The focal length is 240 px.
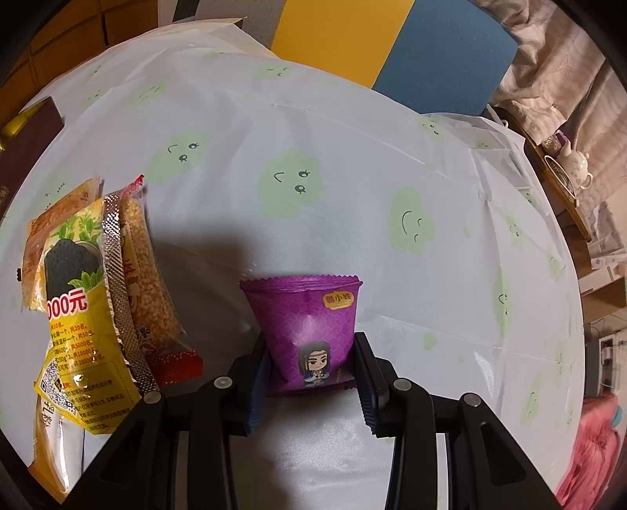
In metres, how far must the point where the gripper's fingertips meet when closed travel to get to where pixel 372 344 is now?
0.04

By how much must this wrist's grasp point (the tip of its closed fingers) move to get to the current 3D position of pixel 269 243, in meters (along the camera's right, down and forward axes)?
(-0.026, -0.055, 0.013)

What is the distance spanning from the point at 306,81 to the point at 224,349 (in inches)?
11.64

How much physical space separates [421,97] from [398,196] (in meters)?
0.71

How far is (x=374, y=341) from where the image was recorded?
0.445 feet

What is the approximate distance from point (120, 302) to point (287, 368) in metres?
0.08

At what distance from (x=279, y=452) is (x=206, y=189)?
6.49 inches

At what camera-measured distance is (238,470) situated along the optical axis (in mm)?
91

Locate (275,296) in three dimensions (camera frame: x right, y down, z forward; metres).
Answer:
(-0.014, 0.009, 0.093)

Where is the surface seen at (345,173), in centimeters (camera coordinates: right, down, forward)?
(2.6, -7.9, 17.7)

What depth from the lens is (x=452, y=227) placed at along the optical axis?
189 millimetres

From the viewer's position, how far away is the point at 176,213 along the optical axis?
13.3cm

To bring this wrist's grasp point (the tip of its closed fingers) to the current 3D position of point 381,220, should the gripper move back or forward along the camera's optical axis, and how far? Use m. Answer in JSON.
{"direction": "forward", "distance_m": 0.040}

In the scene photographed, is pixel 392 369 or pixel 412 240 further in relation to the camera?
pixel 412 240

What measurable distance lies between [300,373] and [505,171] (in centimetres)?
59.2

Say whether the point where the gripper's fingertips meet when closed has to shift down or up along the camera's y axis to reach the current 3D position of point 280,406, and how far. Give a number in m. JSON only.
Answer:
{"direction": "down", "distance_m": 0.032}

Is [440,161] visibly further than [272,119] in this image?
Yes

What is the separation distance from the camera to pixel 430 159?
22.0 cm

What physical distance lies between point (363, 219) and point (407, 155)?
0.11 metres

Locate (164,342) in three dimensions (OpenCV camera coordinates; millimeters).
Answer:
(-64, 30, 88)

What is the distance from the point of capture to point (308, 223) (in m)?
0.15

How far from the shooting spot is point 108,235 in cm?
8.2

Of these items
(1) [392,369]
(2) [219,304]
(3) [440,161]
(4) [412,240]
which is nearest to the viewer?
(1) [392,369]

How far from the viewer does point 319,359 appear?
0.10 meters

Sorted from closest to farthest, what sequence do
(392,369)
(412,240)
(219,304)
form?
(392,369)
(219,304)
(412,240)

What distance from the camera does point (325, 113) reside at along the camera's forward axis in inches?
7.99

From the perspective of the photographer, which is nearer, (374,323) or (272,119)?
(374,323)
